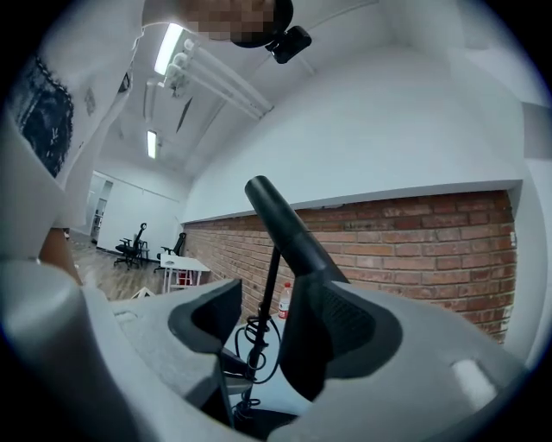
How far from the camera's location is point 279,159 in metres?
0.933

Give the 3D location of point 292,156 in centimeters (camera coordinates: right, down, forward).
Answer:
(9.4, -41.7, 83.9)

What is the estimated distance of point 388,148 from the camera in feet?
1.442

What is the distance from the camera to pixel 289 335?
0.117 metres

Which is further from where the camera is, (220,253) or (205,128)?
(205,128)

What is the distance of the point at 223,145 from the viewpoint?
223.9 cm

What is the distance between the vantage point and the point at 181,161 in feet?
9.765

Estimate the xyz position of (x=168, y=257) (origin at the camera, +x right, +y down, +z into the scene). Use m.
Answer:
(-1.493, 0.540, 1.417)

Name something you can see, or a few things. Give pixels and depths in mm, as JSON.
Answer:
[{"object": "stem", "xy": [260, 322], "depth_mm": 139}]

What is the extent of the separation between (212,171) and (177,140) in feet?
4.427

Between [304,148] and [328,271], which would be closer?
[328,271]

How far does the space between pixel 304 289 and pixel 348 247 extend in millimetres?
573

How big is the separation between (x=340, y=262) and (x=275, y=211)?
581 mm

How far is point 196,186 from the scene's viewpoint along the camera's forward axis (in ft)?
9.572

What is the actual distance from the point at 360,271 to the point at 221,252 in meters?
1.390

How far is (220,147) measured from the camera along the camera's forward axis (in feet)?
7.875

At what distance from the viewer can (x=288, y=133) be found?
950 mm

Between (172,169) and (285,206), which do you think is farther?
(172,169)
